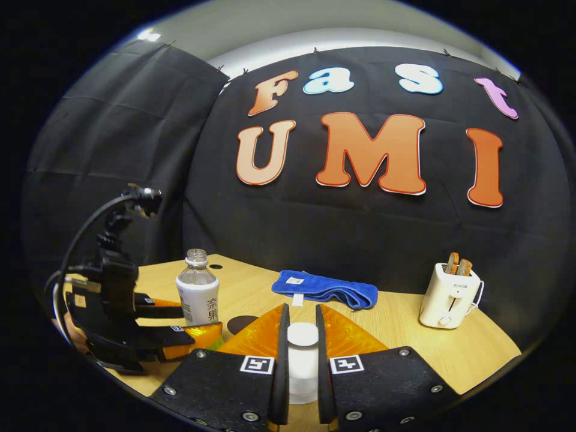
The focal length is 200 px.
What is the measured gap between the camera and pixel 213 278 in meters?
0.214

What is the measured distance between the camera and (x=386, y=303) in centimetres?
44.8

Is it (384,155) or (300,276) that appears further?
(300,276)

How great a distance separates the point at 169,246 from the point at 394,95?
1.224 meters

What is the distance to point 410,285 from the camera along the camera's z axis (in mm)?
478

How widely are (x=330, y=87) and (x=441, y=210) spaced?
0.638 m

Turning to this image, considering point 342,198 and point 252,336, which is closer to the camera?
point 252,336

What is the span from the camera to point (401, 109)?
0.445 m

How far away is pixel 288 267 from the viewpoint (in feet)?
2.190

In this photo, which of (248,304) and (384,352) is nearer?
(384,352)

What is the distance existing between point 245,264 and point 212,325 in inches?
22.47

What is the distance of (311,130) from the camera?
2.005ft

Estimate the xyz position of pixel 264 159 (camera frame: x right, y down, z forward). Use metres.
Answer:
(-0.091, -0.246, 0.711)

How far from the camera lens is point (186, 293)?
181 mm

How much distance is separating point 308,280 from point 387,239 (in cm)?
28.9

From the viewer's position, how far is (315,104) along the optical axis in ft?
1.998

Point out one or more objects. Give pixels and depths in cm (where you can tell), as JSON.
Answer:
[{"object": "folded blue towel", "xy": [325, 288], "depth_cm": 50.1}, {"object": "dark round coaster", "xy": [241, 324]}, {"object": "bottle", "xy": [197, 294], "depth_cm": 18.4}]

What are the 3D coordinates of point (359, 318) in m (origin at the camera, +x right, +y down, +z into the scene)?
(0.171, 0.286, 0.384)
